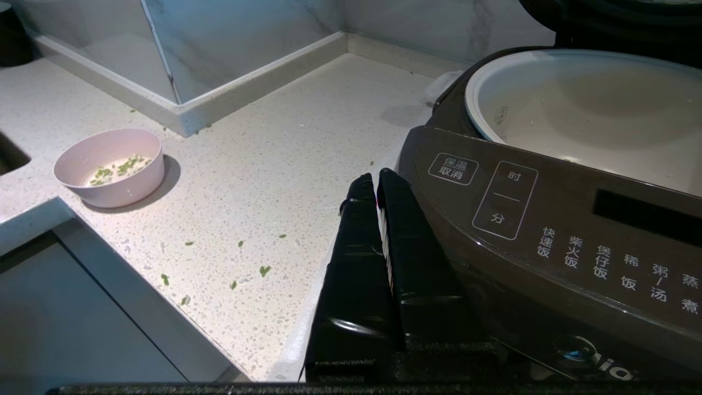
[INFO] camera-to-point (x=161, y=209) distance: 425 millimeters
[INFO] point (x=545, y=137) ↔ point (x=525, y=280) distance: 303 millimeters
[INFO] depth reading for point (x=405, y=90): 640 millimeters
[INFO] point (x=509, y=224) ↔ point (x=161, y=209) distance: 403 millimeters
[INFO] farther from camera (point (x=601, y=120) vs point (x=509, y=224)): point (x=601, y=120)
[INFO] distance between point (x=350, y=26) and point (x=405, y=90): 233 millimeters
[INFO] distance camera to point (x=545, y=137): 389 millimeters
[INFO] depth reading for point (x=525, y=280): 142 millimeters
